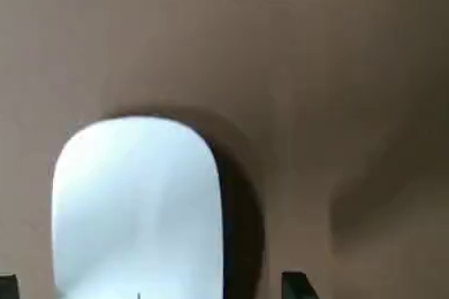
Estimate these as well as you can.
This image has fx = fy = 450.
What move do the gripper fingers need, in their own frame, to reach the mouse at [137, 248]? In centimetres, please.
left: 0.5, up: 1.3, back: 0.4
